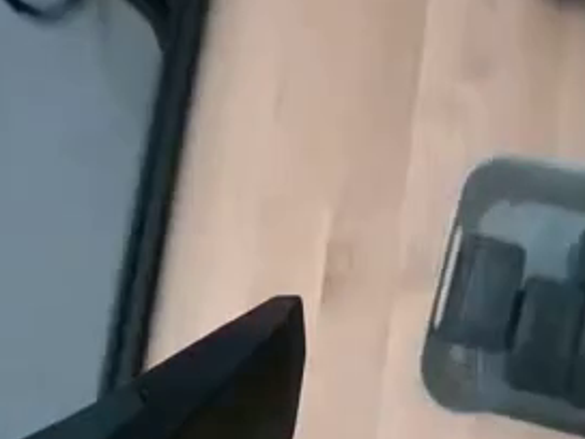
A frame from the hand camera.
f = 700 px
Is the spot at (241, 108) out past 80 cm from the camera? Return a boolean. false
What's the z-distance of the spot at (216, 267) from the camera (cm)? 47.6 cm
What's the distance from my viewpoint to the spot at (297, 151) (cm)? 47.3 cm
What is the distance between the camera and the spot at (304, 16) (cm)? 48.9 cm
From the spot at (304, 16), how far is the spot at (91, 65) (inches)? 45.8 in
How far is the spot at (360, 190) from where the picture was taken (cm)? 45.6 cm
